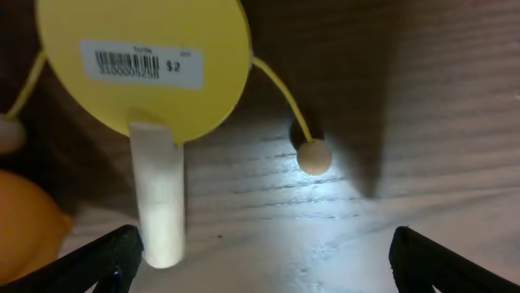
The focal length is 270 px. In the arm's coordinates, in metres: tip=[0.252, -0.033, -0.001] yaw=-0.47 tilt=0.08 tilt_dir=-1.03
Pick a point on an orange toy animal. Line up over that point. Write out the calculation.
Orange toy animal: at (35, 224)
Going straight down, the gripper lands at: (257, 216)
Gap right in the picture ≈ -0.061 m
Gap up in the picture ≈ 0.023 m, ignoring height (the point only appears below the landing spot because of the viewpoint)
Picture right, in the arm's axes = (cos(yaw), sin(yaw)) = (cos(-0.47), sin(-0.47)) = (0.892, -0.453)
Picture up, in the arm's axes = (-sin(yaw), cos(yaw)) = (0.453, 0.892)
Move = gap right × picture right + gap up × picture up = -0.061 × (0.892, -0.453) + 0.023 × (0.453, 0.892) = (-0.044, 0.048) m
Goal = tip + move = (0.252, -0.033) + (-0.044, 0.048) = (0.208, 0.015) m
Distance to move = √((-0.044)² + 0.048²) = 0.065 m
Lined up already (within 0.02 m)? 0.065 ≥ 0.02, so no
